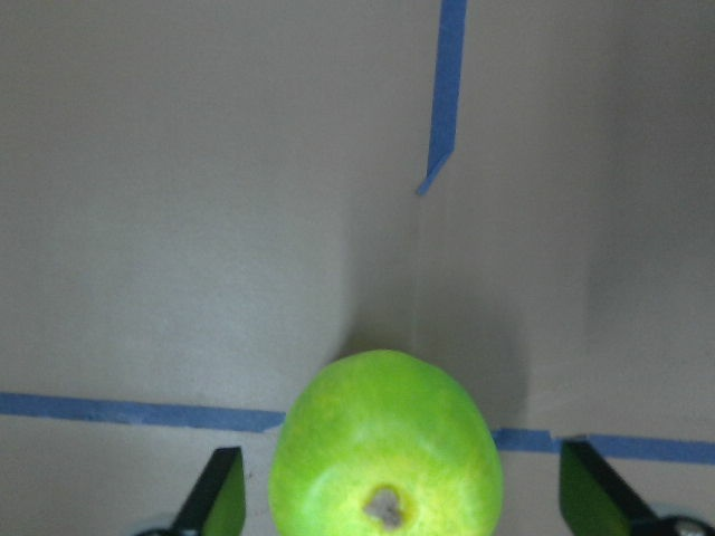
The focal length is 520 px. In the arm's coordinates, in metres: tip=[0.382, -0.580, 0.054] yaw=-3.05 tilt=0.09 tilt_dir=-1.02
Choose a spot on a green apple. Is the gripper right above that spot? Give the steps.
Green apple: at (387, 446)
Going straight down, the gripper lands at: (397, 455)
Error right in the image ≈ -0.003 m
Error up in the image ≈ 0.006 m
Image right, in the arm's axes = (cos(yaw), sin(yaw)) = (cos(-3.05), sin(-3.05)) = (-0.996, -0.091)
Image up, in the arm's axes = (-sin(yaw), cos(yaw)) = (0.091, -0.996)
Move = error right × image right + error up × image up = -0.003 × (-0.996, -0.091) + 0.006 × (0.091, -0.996) = (0.004, -0.006) m
Goal = tip + move = (0.382, -0.580) + (0.004, -0.006) = (0.386, -0.586) m
Distance to move = √(0.004² + (-0.006)²) = 0.007 m
Lined up (within 0.02 m)? 0.007 < 0.02, so yes
